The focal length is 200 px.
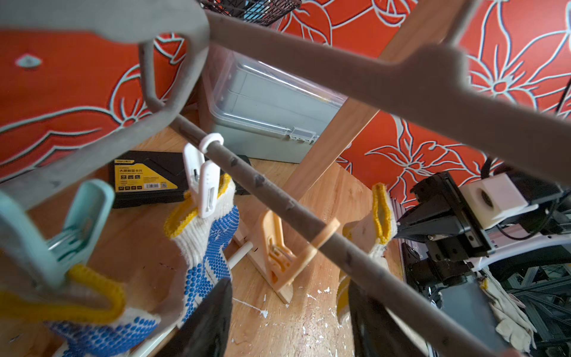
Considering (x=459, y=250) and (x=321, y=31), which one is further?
(x=321, y=31)

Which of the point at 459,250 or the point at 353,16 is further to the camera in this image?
the point at 353,16

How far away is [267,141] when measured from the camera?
1.493ft

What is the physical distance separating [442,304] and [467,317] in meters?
0.11

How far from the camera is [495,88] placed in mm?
553

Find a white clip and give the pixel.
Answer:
(205, 188)

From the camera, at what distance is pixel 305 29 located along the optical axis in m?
0.62

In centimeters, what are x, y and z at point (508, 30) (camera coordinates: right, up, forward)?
(54.2, 32.8, 49.1)

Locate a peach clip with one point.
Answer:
(278, 253)

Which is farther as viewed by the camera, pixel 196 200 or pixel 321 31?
pixel 321 31

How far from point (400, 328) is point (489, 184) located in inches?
8.39

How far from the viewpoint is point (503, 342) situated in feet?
2.04

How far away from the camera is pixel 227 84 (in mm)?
347

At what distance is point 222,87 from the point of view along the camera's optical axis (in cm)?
34.9

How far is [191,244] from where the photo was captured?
179mm

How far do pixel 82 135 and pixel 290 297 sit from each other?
16.66 inches

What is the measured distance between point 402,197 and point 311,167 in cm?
74.2

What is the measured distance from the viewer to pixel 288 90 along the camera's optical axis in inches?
15.22

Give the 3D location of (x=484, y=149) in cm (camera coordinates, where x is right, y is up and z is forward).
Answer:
(5.1, 0.6, 5.2)
